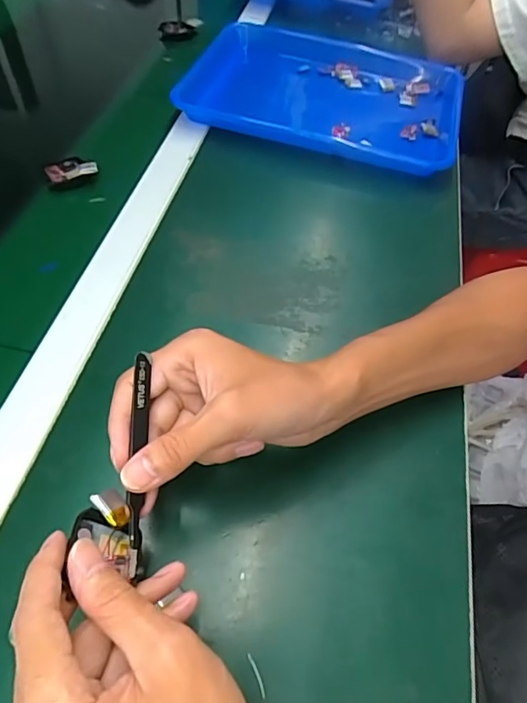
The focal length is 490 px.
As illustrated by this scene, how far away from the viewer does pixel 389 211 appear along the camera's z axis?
0.534 metres

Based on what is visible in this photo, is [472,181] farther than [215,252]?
Yes

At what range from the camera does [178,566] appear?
263mm

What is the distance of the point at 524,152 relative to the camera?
0.820m

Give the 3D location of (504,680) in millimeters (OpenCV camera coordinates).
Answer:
(172, 235, 336)

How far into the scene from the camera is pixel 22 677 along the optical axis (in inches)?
7.12

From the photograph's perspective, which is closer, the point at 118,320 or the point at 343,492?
the point at 343,492

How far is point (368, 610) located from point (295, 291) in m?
0.265

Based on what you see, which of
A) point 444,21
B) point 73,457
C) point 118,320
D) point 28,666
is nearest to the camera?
point 28,666

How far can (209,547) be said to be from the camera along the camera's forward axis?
308 millimetres

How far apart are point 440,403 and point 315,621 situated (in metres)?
0.180

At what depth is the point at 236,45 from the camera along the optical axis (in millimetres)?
687

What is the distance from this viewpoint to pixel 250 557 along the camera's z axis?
0.306 meters

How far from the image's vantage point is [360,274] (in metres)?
0.471

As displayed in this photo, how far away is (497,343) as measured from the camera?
0.363 metres

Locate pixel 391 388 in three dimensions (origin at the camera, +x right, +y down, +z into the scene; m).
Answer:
(0.087, 0.025, 0.328)

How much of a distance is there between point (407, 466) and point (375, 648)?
0.119m

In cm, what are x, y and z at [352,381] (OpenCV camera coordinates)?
(5.5, 1.9, 29.8)

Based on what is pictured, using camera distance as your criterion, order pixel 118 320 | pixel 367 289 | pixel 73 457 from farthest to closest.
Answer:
pixel 367 289, pixel 118 320, pixel 73 457

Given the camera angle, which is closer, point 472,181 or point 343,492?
point 343,492

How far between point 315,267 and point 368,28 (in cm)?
53.5

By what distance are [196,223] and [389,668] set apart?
404mm

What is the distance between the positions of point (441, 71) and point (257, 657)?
2.352ft
